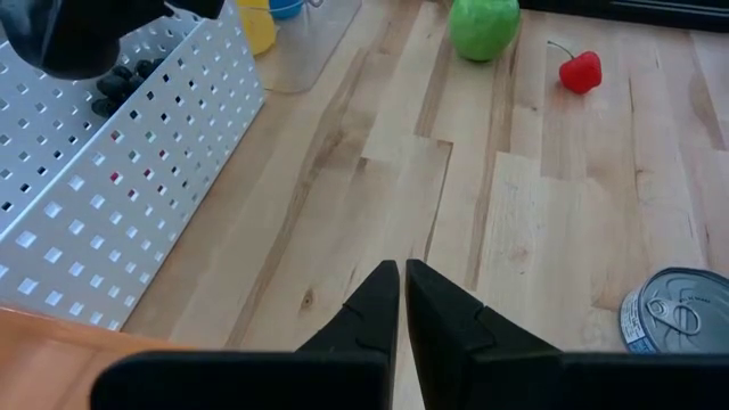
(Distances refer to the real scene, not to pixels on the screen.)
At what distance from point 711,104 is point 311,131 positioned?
1.439ft

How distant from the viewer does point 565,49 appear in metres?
0.462

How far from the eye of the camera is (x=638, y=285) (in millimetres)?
293

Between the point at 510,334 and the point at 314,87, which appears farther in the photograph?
the point at 314,87

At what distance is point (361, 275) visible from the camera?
30.4 cm

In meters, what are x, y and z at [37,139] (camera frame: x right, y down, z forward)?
(-0.291, -0.060, 0.321)

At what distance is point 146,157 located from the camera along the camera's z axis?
10.53 inches

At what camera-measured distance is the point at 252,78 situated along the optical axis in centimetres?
38.1

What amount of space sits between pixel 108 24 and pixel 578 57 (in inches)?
16.93

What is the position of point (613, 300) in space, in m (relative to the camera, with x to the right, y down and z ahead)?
(0.192, 0.072, 0.286)

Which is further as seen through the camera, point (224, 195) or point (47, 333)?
point (224, 195)

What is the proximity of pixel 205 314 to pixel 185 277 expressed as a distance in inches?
1.58

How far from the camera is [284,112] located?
410mm

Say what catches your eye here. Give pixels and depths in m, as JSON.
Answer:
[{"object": "wooden table", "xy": [547, 216], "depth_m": 0.329}]

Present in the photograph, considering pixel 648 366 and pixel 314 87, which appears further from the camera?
pixel 314 87

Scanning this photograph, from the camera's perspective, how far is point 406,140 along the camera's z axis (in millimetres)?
383

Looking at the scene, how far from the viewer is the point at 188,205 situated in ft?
1.072

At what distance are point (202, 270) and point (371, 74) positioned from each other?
11.44 inches
